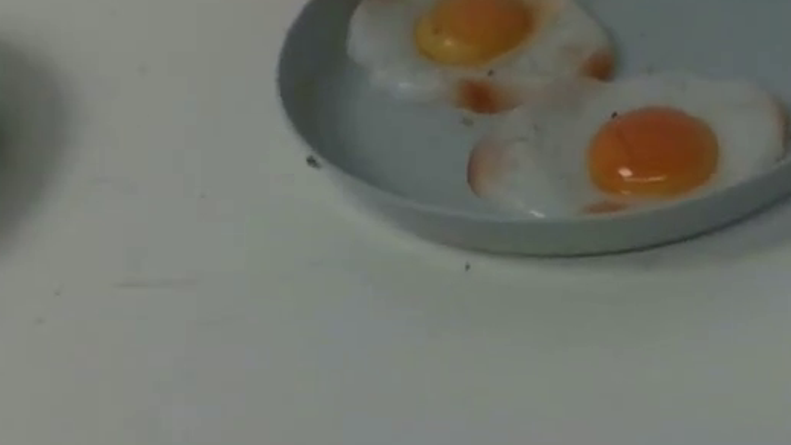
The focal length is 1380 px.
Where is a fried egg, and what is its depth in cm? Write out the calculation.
Location: (470, 38)
Edges: (348, 41), (610, 41)
Apparent size = 610 - 348 = 262 px
True size ≈ 8.4 cm
Depth = focal length * true size / apparent size = 1380 * 8.4 / 262 = 44.2 cm
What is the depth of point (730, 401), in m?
0.32
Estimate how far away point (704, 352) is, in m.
0.34
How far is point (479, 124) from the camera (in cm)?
41.0
